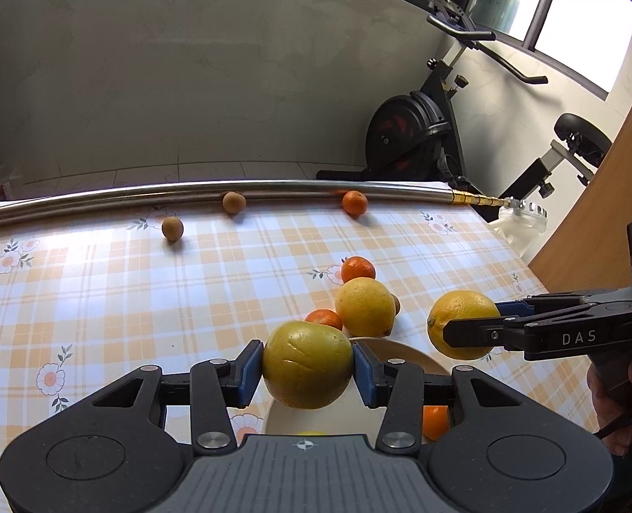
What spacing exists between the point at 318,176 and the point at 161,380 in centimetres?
143.0

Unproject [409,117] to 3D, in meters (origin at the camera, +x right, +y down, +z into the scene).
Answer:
(0.394, -0.585, 1.186)

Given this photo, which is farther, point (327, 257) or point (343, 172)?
point (343, 172)

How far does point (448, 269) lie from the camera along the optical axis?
42.3 cm

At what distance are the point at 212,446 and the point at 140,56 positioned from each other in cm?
133.0

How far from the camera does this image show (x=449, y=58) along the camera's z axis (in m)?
0.96

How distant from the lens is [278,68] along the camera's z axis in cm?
116.0

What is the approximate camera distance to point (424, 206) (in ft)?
1.76

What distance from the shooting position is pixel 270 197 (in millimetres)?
422

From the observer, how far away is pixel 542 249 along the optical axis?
0.52 m

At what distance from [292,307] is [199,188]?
0.20 meters

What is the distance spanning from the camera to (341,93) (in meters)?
1.35

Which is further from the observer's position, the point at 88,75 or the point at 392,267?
the point at 88,75

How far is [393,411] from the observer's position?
0.235 ft

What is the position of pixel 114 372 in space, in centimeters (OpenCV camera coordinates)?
(-16.5, 9.4, 20.7)

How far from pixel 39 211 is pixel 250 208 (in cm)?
29.2

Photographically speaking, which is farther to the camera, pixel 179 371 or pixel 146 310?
pixel 146 310
